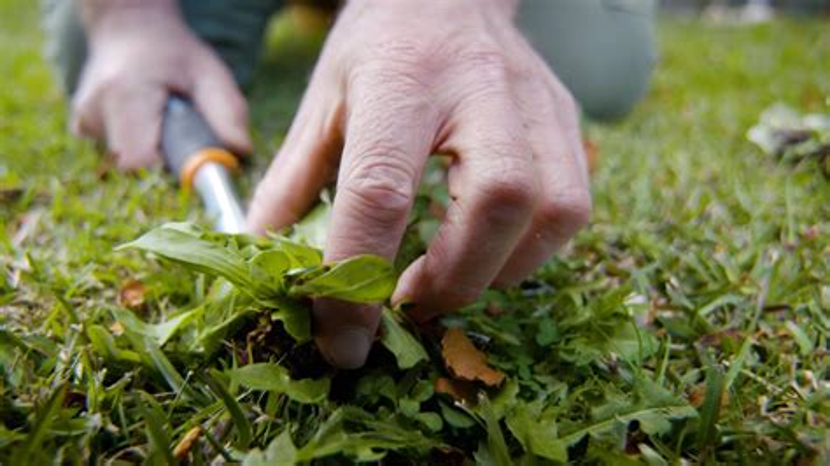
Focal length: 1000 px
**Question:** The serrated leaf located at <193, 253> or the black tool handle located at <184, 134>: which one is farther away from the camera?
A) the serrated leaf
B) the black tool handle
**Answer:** B

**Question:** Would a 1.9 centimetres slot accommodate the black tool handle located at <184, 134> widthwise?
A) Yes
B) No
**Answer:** B

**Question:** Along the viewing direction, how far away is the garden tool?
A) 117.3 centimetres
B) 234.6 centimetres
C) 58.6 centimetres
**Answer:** C

